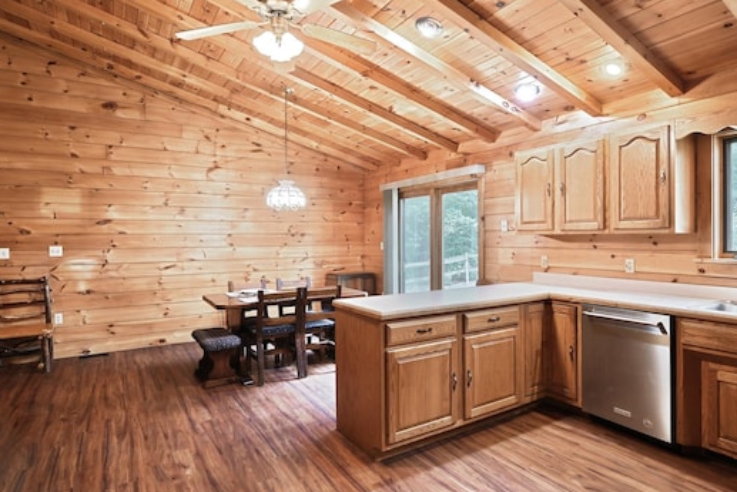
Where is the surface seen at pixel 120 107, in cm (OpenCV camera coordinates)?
(-280, -157, 534)

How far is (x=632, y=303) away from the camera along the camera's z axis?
2765 millimetres

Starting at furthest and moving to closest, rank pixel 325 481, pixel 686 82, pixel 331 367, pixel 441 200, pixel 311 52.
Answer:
pixel 441 200 > pixel 331 367 > pixel 311 52 > pixel 686 82 > pixel 325 481

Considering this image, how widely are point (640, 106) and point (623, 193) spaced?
714 mm

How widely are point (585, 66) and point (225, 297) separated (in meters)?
3.69

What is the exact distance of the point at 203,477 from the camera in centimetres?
253

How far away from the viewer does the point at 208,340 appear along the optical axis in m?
4.09

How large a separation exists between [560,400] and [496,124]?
8.54 feet

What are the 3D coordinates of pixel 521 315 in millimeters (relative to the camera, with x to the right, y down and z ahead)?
(1076, 491, 3150)

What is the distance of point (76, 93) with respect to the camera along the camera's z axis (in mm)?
5142

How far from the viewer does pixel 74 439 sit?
3031mm

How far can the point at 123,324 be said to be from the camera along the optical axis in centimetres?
538

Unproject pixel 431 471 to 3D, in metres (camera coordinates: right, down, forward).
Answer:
(0.35, 1.25, 2.52)

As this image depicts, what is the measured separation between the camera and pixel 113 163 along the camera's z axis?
17.4ft

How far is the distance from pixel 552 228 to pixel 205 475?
2958 mm

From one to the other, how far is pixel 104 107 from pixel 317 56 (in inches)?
115

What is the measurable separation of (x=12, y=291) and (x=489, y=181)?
16.4 ft

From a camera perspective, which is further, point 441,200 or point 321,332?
point 441,200

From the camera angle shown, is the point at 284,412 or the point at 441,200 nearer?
the point at 284,412

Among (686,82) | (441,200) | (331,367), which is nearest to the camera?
(686,82)

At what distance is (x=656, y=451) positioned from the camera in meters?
2.64

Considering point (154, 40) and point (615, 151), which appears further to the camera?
point (154, 40)

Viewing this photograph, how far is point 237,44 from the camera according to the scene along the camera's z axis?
387 centimetres
